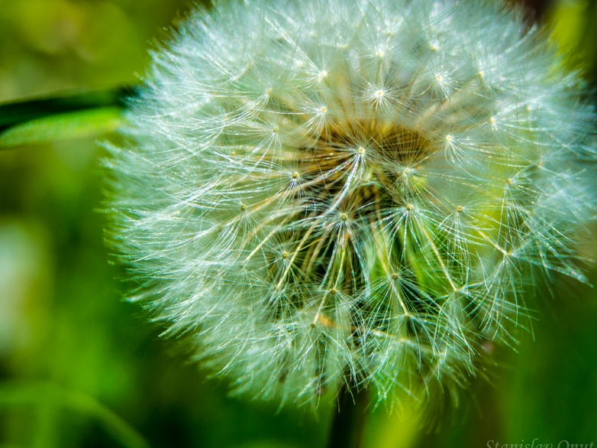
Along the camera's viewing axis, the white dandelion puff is 81 millimetres out.
